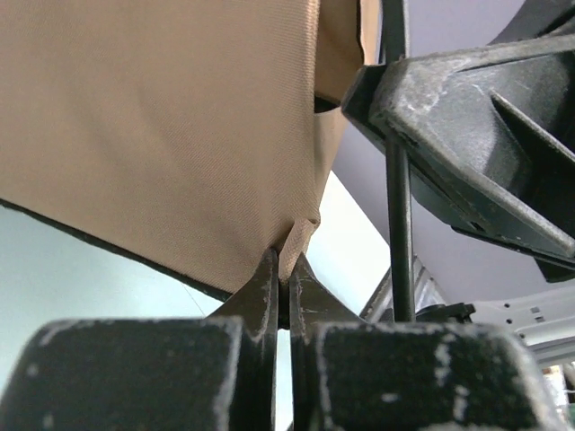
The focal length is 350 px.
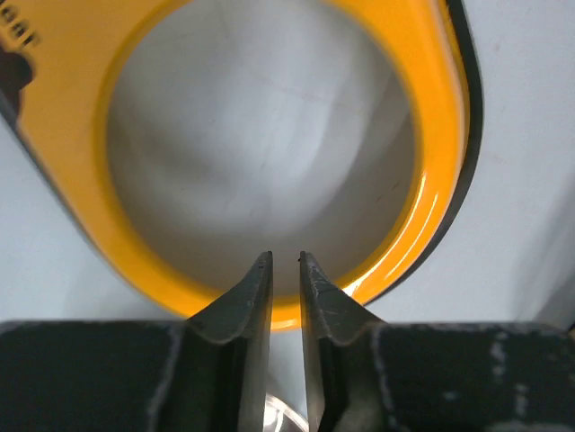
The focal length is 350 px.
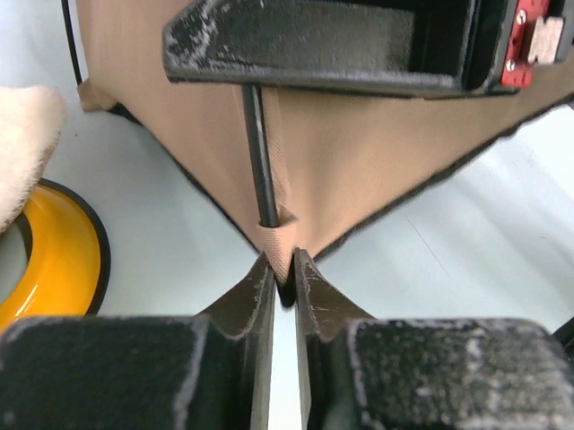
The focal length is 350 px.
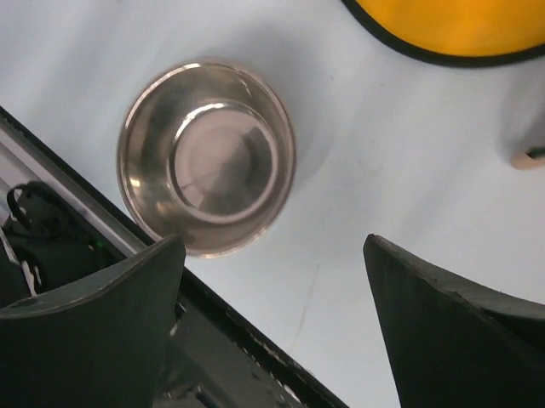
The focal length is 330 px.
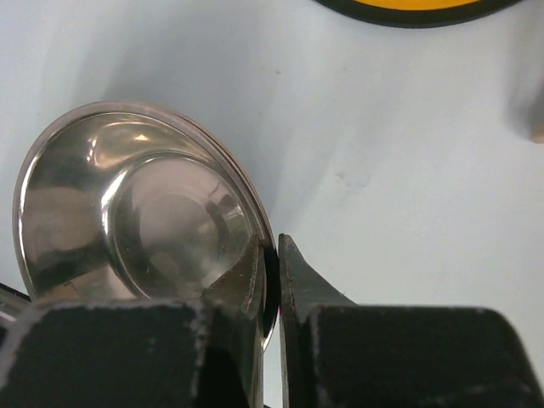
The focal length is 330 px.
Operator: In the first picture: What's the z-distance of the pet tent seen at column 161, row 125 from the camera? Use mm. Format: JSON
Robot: {"result_mm": 160}
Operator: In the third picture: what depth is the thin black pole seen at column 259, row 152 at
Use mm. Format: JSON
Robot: {"result_mm": 112}
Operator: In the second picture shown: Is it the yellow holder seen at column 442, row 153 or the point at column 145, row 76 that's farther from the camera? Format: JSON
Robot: {"result": "point at column 145, row 76"}
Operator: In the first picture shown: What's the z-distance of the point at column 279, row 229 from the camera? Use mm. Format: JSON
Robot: {"result_mm": 137}
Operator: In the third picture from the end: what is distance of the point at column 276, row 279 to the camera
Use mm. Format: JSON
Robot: {"result_mm": 129}
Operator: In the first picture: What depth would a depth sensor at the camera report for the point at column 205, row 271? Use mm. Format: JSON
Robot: {"result_mm": 167}
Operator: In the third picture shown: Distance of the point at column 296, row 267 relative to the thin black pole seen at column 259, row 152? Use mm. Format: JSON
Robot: {"result_mm": 42}
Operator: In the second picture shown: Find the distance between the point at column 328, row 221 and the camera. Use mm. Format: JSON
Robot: {"result_mm": 191}
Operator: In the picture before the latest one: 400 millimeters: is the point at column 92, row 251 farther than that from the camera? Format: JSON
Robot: {"result": false}
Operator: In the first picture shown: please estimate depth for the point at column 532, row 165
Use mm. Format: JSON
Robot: {"result_mm": 112}
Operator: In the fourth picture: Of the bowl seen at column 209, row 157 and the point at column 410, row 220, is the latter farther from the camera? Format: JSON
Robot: {"result": false}
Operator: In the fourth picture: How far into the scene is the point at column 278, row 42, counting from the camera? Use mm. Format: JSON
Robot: {"result_mm": 262}
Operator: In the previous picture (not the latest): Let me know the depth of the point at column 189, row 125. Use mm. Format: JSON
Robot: {"result_mm": 271}
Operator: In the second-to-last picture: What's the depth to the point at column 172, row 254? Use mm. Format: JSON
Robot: {"result_mm": 137}
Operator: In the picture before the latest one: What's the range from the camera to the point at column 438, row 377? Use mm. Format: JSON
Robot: {"result_mm": 83}
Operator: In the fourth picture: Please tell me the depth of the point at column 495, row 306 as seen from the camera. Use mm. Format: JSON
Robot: {"result_mm": 69}
